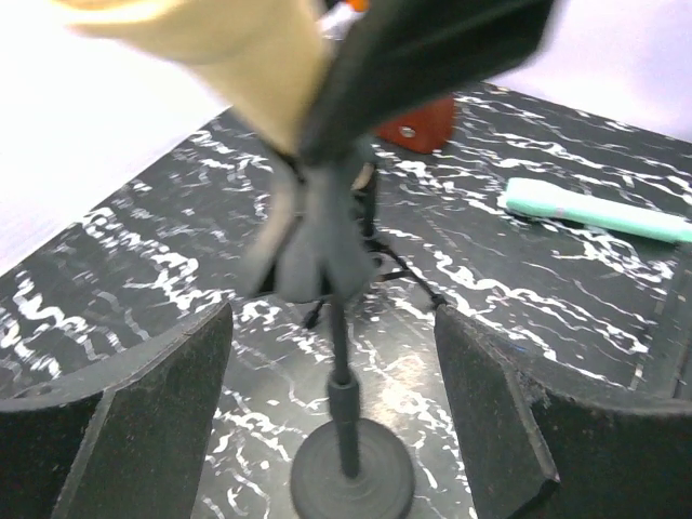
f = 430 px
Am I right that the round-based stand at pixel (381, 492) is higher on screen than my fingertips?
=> No.
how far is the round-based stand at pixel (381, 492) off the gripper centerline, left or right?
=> Should be 0.041m right.
